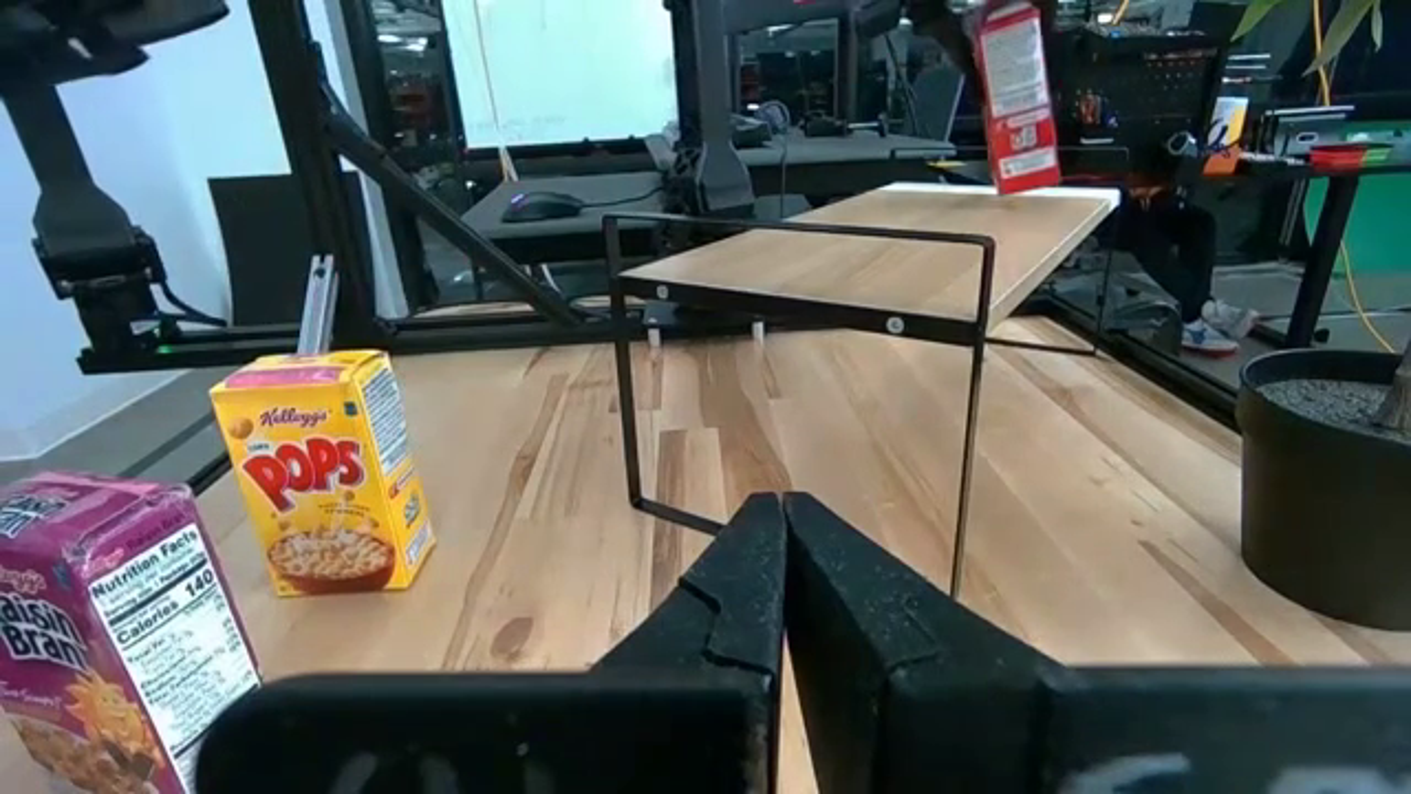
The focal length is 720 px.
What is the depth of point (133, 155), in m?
2.803
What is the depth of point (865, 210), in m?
0.546
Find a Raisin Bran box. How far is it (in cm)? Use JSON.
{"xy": [124, 647], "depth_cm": 22.9}
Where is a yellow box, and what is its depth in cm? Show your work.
Pixel: (311, 417)
Opposite edges: (296, 355), (351, 589)
Span in the image = sqrt((351 - 296)^2 + (589 - 355)^2) = 240 px
Actual span ≈ 12.5 cm
Depth = focal length * actual span / span in the image = 720 * 12.5 / 240 = 37.5 cm
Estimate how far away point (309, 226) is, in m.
0.690
